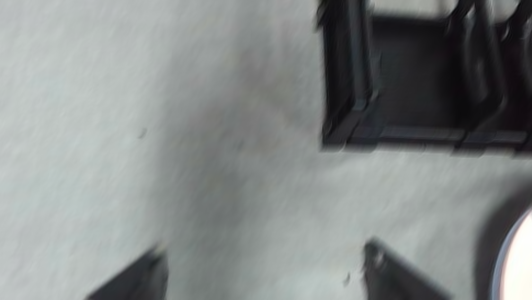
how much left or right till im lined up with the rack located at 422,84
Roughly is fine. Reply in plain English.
I need to move sideways to line up with the rack located at 422,84, and the move is 13 centimeters to the right.
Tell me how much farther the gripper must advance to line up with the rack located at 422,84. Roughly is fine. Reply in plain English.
The forward offset of the rack located at 422,84 from the gripper's fingertips along the gripper's axis is 30 centimeters.
